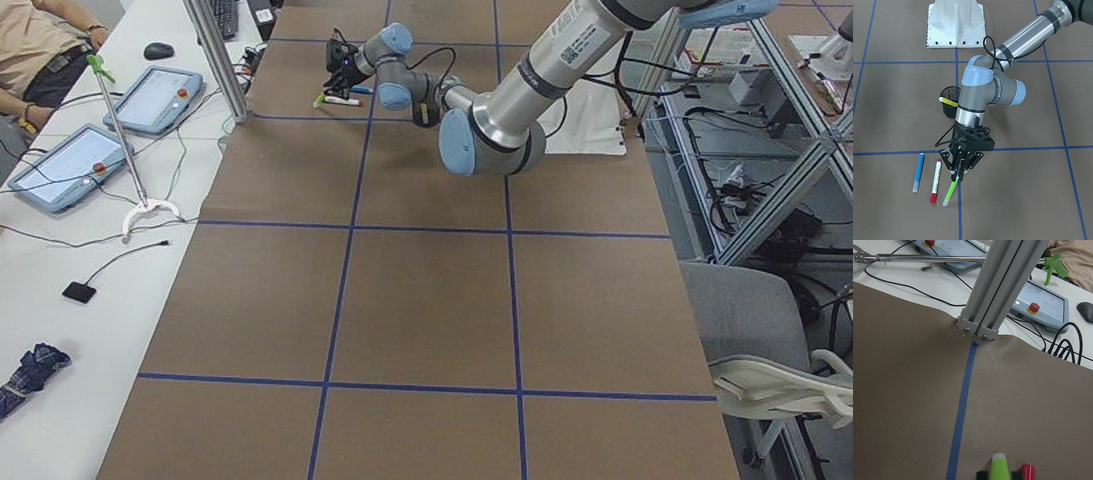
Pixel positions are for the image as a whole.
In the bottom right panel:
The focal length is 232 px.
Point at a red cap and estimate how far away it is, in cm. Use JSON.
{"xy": [1027, 472], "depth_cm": 26.2}
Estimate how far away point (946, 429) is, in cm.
26.8
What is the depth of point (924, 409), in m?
0.274
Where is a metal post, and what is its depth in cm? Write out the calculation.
Location: (988, 300)
Opposite edges: (980, 271), (1019, 293)
Size in pixels = √((1019 − 980)² + (293 − 271)²) = 45 px
Physical size ≈ 6.3 cm
Depth = focal length × physical size ÷ size in pixels = 232 × 6.3 ÷ 45 = 32.5 cm
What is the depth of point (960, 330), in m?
0.385
